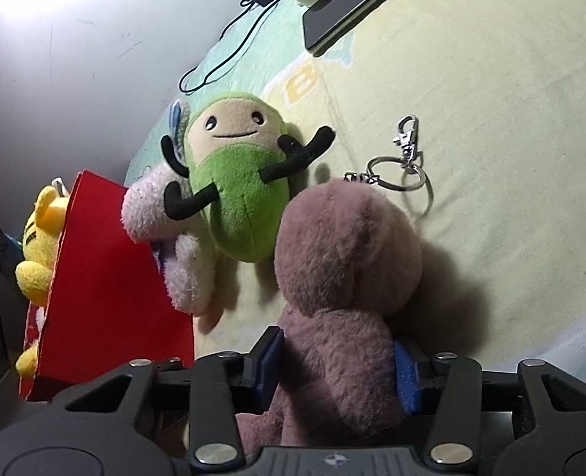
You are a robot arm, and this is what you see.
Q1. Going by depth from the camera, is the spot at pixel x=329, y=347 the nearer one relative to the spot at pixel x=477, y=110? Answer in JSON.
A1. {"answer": true}

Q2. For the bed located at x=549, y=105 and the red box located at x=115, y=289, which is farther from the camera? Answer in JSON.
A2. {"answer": "red box"}

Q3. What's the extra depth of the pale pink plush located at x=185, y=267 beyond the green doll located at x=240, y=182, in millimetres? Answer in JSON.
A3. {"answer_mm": 40}

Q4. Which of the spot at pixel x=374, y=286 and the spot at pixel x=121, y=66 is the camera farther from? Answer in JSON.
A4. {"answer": "spot at pixel x=121, y=66"}

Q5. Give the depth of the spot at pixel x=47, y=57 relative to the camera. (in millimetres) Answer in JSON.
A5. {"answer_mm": 582}

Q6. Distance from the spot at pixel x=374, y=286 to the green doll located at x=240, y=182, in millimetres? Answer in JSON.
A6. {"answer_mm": 133}

